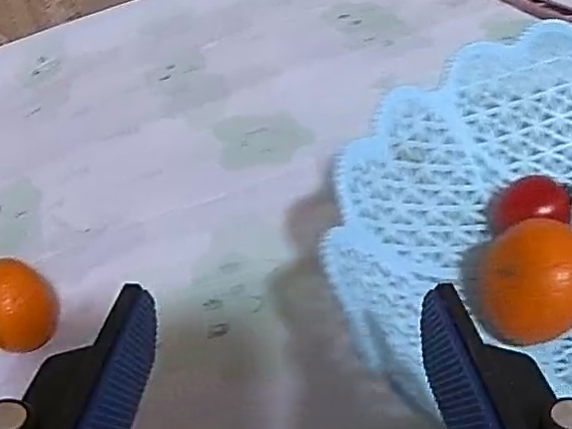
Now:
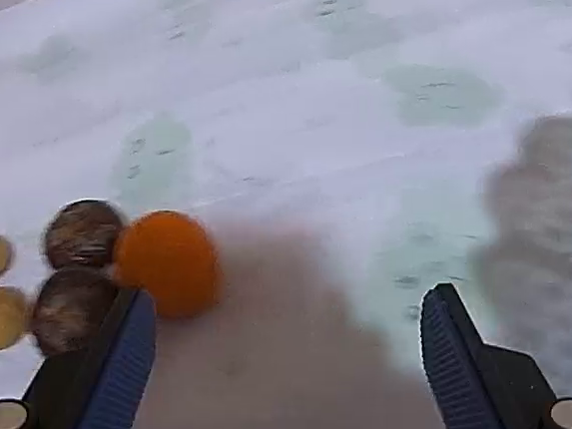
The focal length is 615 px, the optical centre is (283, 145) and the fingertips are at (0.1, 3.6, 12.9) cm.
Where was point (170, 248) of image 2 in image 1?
[7, 290]
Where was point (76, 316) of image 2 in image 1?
out of view
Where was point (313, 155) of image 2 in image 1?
[143, 203]
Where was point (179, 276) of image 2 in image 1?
[15, 314]
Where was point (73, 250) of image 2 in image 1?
out of view
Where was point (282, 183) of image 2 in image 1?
[113, 230]
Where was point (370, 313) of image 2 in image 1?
[181, 334]
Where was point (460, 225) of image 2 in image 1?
[265, 252]
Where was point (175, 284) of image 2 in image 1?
[12, 321]
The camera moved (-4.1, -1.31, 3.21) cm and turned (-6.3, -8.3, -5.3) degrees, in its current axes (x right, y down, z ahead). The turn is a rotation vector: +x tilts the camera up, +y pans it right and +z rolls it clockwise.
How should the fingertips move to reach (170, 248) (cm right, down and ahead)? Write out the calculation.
Match in image 1: (7, 290)
Lens distortion: too large to triangulate
Estimated depth ≈ 20.9 cm
Right of the camera = (x − centre x) × depth ÷ focal length = (170 − 283) × 20.9 ÷ 615 = -3.8 cm
Down from the camera = (y − centre y) × depth ÷ focal length = (248 − 145) × 20.9 ÷ 615 = 3.5 cm
From the fingertips = (right, down, depth) − fingertips = (-3.8, 3.5, 20.9) − (0.1, 3.6, 12.9) = (-3.9, -0.1, 8.0) cm
Between the fingers? no
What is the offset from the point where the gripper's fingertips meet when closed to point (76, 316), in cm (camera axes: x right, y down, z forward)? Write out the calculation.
Match in image 1: out of view, so can't triangulate
Estimated depth ≈ 20.6 cm
Right of the camera ≈ -7.4 cm
Down from the camera ≈ 6.2 cm
From the fingertips = (right, down, depth) − fingertips = (-7.4, 6.2, 20.6) − (0.1, 3.6, 12.9) = (-7.5, 2.6, 7.7) cm
Between the fingers? no
